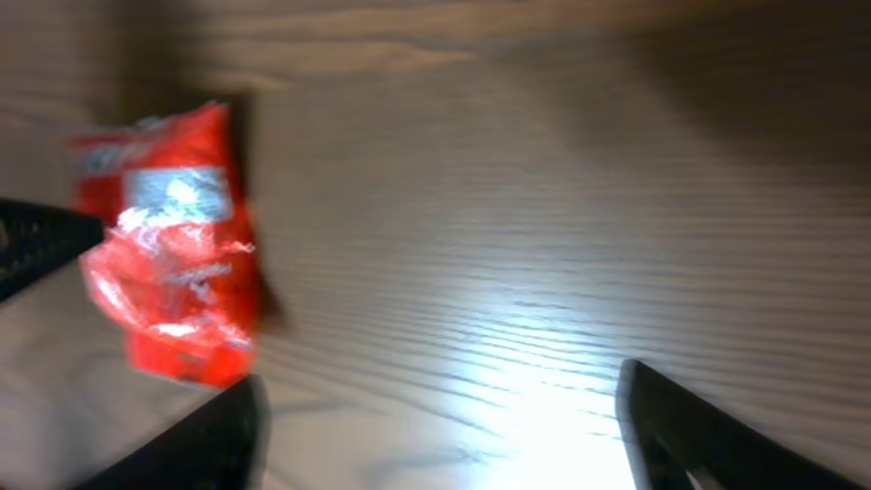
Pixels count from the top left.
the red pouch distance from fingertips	0.209 m
